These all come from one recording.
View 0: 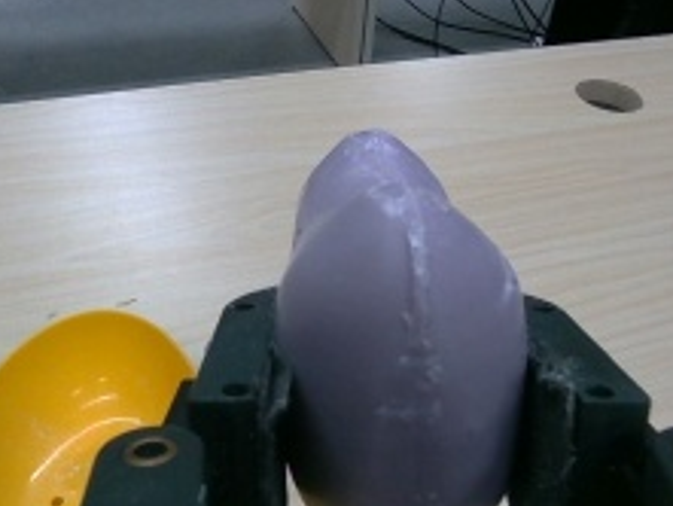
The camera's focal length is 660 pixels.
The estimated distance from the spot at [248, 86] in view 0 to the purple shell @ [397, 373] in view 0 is 44 centimeters.
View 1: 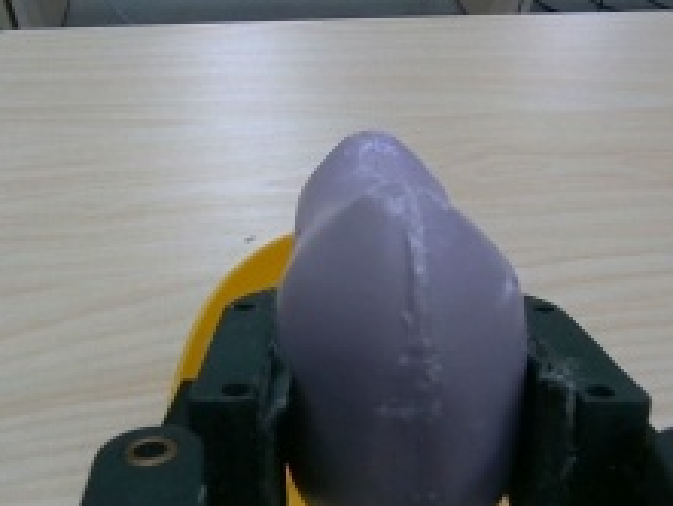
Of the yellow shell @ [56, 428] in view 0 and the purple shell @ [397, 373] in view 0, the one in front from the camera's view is the purple shell.
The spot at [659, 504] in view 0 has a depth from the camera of 6 centimeters.
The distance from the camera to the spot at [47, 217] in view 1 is 28 centimeters.
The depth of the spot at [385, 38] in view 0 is 235 centimeters.
